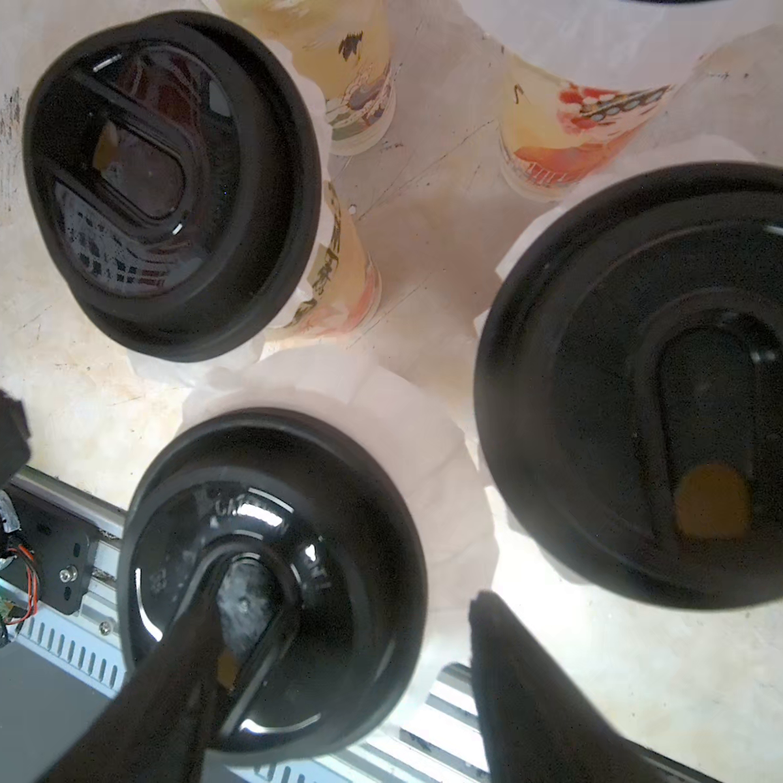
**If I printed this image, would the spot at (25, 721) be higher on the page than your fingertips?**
No.

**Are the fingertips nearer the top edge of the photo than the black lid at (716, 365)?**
No.

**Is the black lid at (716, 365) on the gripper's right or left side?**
Right, I think.

